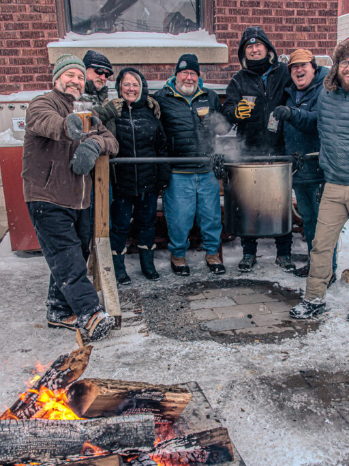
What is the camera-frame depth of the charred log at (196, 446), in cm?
191.8
